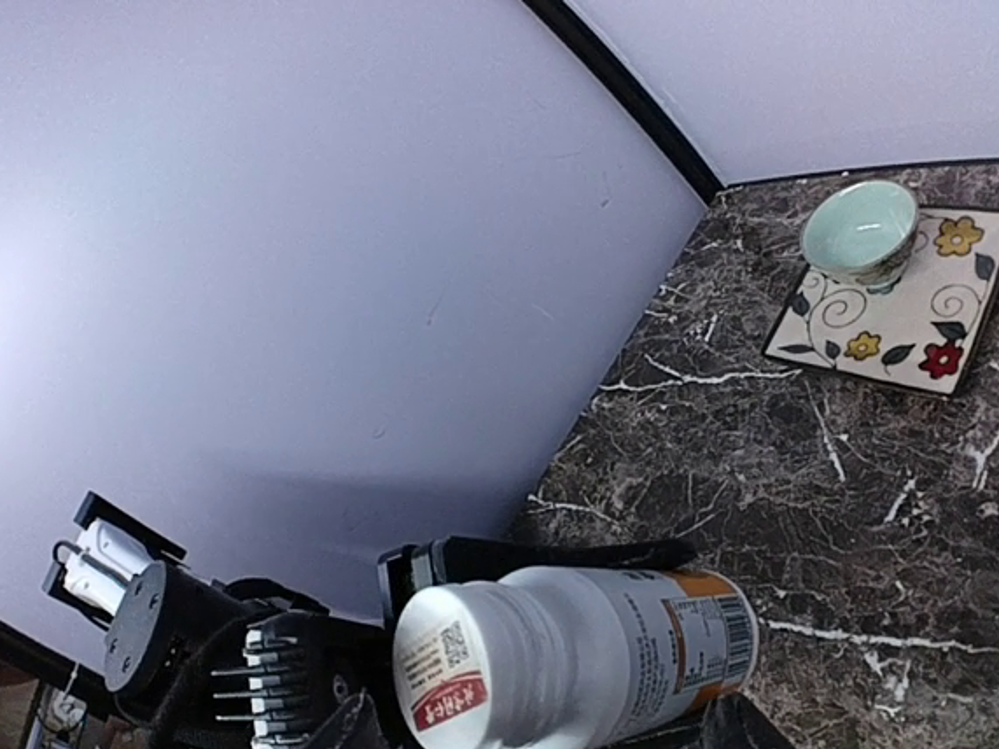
(1) Looking down the gripper's axis, how far ahead of the tips is the bottle in centimeters?
Solution: Approximately 2.2 centimetres.
(2) Is the gripper's aim off the bottle by no more than 2 centimetres?
Solution: Yes
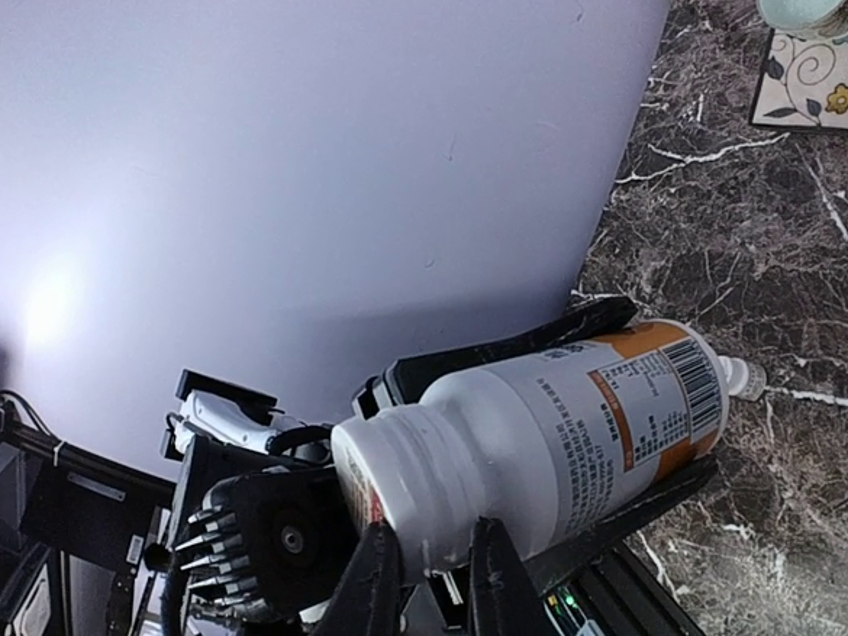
(3) Looking down the gripper's axis, how far ahead of the tips is the bottle at (538, 441) in centimeters?
Solution: Approximately 1.1 centimetres.
(4) Is the gripper's aim off the bottle at (538, 441) by no more than 1.6 centimetres?
Solution: No
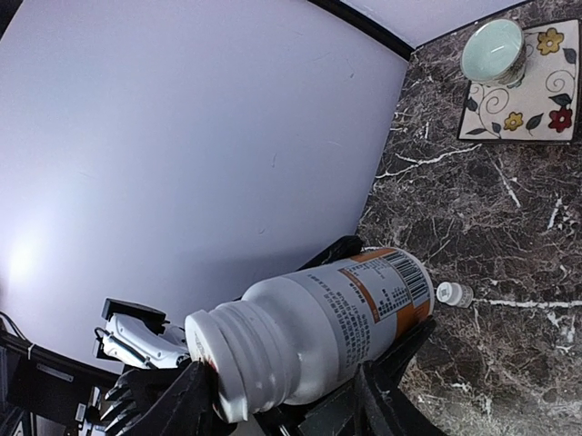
(5) Looking down the gripper's axis, how far ahead of the tips is the bottle at (289, 342) in centimeters?
Solution: Approximately 0.6 centimetres.
(6) Is the gripper's aim off the bottle at (289, 342) by no more than 2.1 centimetres?
Solution: Yes
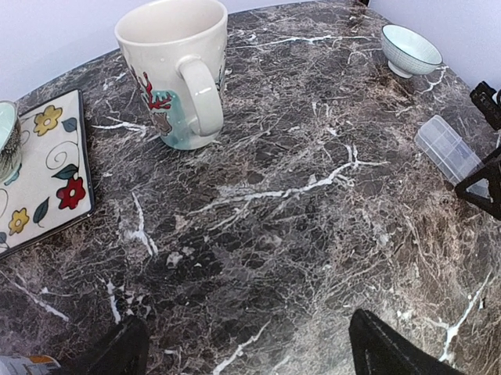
(7) Looking down the gripper's axis, how far ahead of the tips is the floral tile in centimeters?
Solution: Approximately 15.4 centimetres.
